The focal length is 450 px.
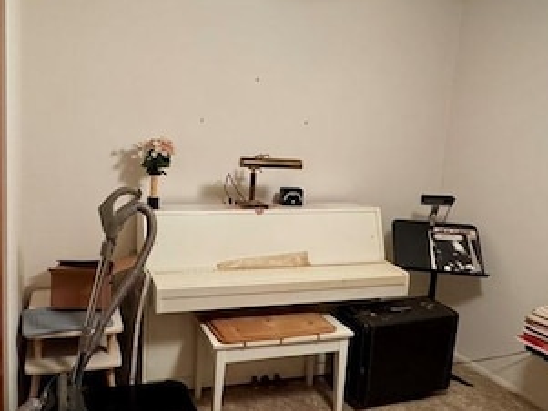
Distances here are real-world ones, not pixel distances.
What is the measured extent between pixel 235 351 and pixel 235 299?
24 centimetres

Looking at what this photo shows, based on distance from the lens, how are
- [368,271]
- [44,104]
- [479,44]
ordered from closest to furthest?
[44,104]
[368,271]
[479,44]

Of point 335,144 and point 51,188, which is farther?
point 335,144

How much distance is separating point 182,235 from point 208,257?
0.59 ft

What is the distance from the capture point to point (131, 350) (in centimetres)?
205

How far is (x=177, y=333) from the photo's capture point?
2.53 meters

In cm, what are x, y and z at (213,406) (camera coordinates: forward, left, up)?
(223, 31, -97)

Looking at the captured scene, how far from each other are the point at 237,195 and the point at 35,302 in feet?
4.16

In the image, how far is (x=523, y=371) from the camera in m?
2.97

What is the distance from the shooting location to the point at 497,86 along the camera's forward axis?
3.04 meters

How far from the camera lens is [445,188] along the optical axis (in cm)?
341

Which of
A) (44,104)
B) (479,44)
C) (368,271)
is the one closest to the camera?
(44,104)

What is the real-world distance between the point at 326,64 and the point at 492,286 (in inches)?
66.5

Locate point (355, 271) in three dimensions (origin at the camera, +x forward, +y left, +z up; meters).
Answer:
(2.63, -0.41, -0.35)

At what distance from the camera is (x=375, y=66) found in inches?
120

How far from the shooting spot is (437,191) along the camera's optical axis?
3.43 m

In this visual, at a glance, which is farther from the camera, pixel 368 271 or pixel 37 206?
pixel 368 271

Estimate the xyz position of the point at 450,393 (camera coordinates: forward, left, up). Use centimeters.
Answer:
(290, -95, -106)

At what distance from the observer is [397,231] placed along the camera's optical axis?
3041 millimetres

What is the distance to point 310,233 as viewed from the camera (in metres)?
2.67

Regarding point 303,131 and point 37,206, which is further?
point 303,131

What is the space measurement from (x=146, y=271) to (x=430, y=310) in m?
1.62

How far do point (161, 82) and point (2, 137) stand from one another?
1142mm
